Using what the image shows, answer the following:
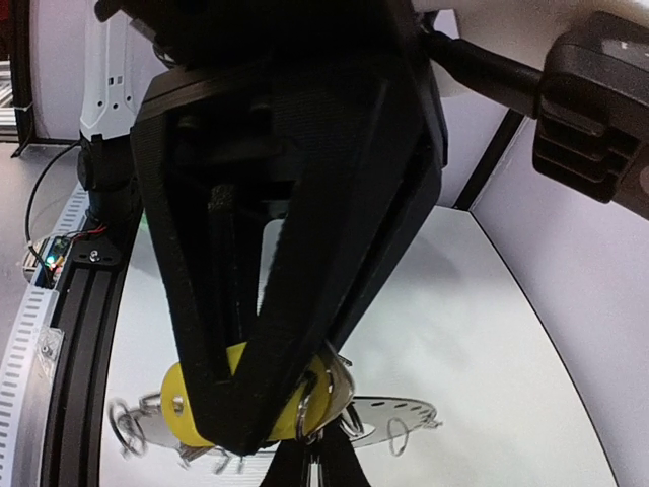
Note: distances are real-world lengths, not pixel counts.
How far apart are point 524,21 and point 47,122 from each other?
74.2 centimetres

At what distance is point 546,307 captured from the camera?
1.935 ft

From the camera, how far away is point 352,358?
0.40 metres

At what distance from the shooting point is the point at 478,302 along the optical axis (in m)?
0.55

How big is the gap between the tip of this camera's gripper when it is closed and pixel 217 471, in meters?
0.25

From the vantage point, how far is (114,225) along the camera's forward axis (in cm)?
41.8

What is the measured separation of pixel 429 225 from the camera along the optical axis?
2.251 ft

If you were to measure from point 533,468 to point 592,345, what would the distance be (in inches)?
11.17

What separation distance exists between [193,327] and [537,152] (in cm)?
8.0

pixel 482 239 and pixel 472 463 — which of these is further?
pixel 482 239

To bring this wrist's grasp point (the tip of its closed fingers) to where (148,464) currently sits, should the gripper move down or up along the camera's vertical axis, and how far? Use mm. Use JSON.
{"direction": "down", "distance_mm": 146}

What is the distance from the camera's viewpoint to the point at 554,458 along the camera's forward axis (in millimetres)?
348

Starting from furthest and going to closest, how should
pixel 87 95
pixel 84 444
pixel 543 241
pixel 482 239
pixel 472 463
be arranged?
pixel 482 239
pixel 543 241
pixel 472 463
pixel 87 95
pixel 84 444

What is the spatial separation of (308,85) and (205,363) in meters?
0.06

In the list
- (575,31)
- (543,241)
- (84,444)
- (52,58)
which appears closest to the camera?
(575,31)

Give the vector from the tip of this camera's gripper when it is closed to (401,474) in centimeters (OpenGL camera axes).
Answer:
(9.0, -19.1, -21.1)

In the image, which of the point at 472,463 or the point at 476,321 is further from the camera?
the point at 476,321

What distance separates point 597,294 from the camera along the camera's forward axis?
0.49 m

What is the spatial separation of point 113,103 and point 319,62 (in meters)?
0.35

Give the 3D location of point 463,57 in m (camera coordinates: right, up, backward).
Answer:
(0.032, 0.040, -0.062)

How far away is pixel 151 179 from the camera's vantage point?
0.232ft

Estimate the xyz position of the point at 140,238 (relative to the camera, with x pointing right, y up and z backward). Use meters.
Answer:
(-0.239, 0.007, -0.434)

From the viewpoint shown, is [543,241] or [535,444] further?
[543,241]

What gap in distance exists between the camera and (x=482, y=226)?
2.587 ft

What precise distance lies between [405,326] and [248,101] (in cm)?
45.3

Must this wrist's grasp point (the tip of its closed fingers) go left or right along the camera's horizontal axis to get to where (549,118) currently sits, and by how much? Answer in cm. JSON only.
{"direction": "right", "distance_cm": 4.2}

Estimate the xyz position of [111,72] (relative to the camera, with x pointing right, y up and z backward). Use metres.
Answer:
(-0.207, 0.173, -0.280)
